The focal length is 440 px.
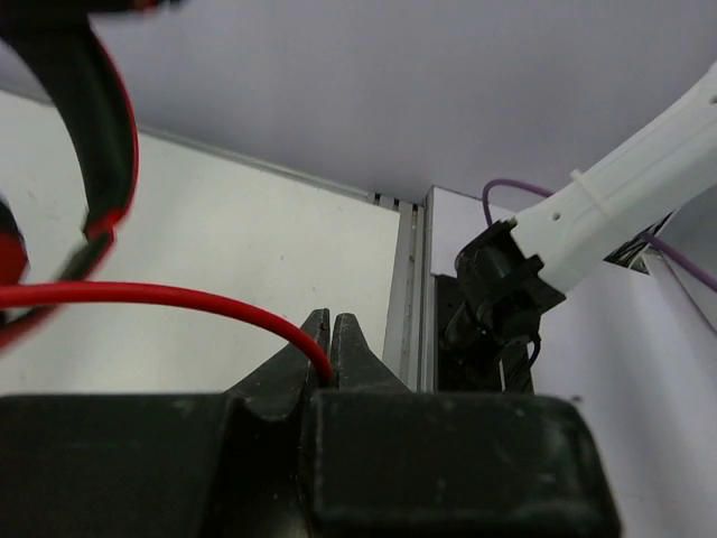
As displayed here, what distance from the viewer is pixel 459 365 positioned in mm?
452

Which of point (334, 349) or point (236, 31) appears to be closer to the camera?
point (334, 349)

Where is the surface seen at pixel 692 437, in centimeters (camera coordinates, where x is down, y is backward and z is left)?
(18.2, -48.1, -37.9)

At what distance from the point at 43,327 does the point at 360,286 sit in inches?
12.04

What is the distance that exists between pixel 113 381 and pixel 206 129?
417 millimetres

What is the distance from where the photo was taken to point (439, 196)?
66.0cm

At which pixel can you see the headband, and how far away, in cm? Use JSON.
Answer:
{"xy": [109, 135], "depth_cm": 19.6}

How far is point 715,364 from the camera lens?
57.3 cm

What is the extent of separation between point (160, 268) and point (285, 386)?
0.41 metres

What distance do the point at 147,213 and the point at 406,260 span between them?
31.3 cm

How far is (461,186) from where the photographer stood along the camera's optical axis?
666mm

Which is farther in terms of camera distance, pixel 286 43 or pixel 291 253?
pixel 286 43

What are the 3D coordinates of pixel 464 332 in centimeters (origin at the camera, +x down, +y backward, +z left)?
(5.8, -43.3, -11.3)

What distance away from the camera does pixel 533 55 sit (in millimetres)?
525

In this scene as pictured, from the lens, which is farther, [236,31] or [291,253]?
[236,31]

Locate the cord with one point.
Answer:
[169, 295]

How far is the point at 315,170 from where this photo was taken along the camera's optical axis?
0.67 meters

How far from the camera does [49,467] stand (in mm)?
32

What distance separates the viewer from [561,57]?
0.52 metres
